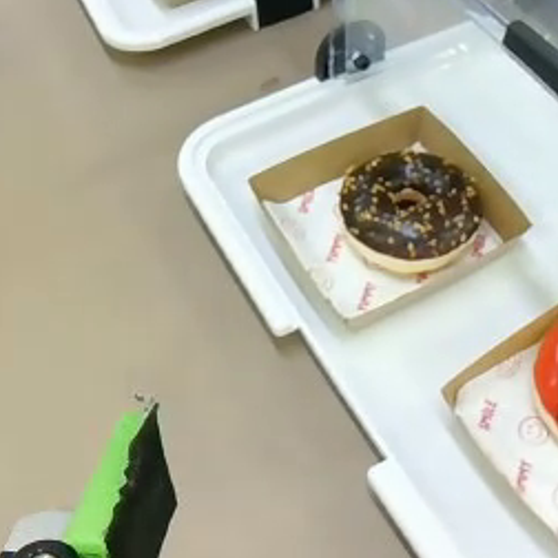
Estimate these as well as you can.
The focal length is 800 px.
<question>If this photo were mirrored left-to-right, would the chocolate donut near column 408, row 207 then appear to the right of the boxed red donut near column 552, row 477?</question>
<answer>Yes</answer>
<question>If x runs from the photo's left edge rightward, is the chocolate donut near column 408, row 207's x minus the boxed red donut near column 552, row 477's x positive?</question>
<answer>No</answer>
